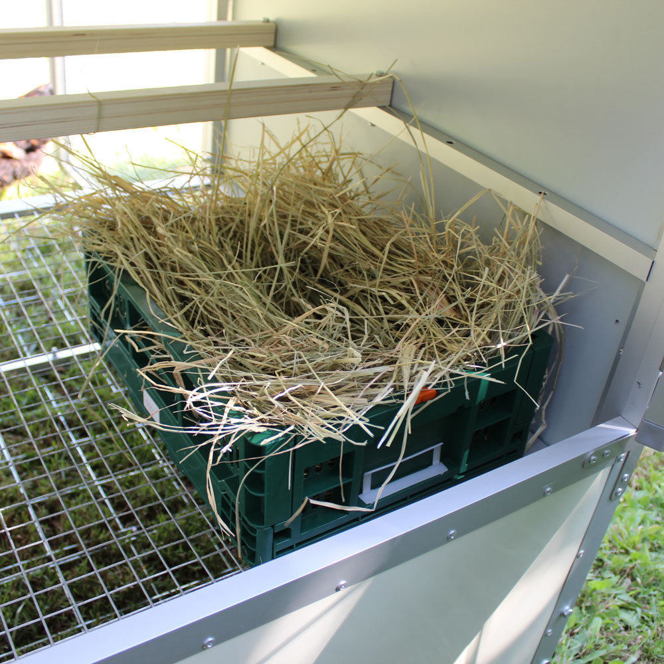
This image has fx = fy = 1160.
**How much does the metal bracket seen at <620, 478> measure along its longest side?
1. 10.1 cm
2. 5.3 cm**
2

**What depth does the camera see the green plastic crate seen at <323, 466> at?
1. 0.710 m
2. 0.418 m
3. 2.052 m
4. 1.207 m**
4

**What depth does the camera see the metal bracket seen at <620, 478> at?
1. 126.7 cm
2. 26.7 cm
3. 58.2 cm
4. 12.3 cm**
1

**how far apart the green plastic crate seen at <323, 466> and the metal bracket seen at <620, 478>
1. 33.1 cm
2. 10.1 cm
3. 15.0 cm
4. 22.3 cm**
1

